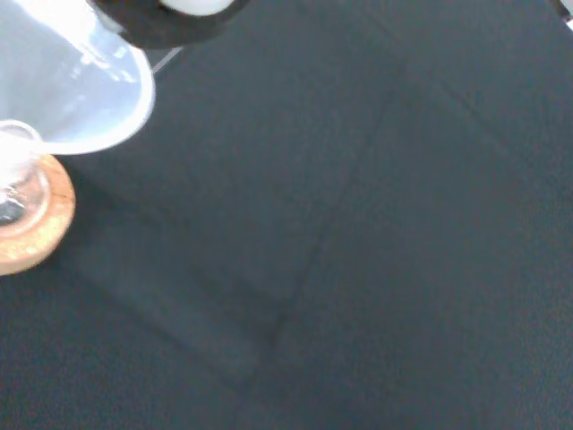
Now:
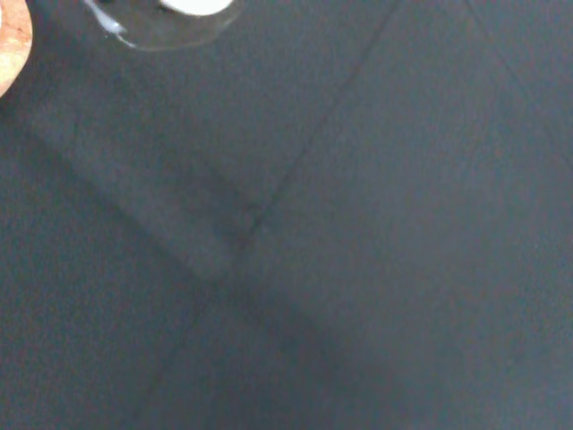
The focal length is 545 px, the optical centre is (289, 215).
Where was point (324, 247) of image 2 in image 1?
[347, 334]
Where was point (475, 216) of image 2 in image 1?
[493, 282]
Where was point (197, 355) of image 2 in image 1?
out of view
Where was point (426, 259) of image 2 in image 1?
[450, 331]
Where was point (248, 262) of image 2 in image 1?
[277, 358]
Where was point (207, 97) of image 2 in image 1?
[223, 218]
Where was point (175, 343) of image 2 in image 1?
out of view
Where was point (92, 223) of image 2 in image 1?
[136, 344]
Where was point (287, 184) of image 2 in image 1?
[304, 282]
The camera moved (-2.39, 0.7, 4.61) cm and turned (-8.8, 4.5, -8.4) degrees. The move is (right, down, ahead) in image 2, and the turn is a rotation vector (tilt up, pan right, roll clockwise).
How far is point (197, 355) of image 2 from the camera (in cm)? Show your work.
Same point in image 1: out of view, so can't triangulate
Depth ≈ 32.5 cm
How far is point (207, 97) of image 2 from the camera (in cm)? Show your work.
Same point in image 1: (223, 218)
Lens distortion: small
Corrected for the turn = (223, 218) rotated by (8.8, -4.5, 8.4) degrees = (185, 120)
Shift in y = 120 − 97 = 23 px
Pixels from centre = 120 − 215 = -95 px
Depth = (focal length × move down − pixels from centre × move ahead) ÷ shift = (545 × 0.7 − (-95) × 4.61) ÷ 23 = (381.5 − (-437.95)) ÷ 23 = 819.45 ÷ 23 = 35.6 cm
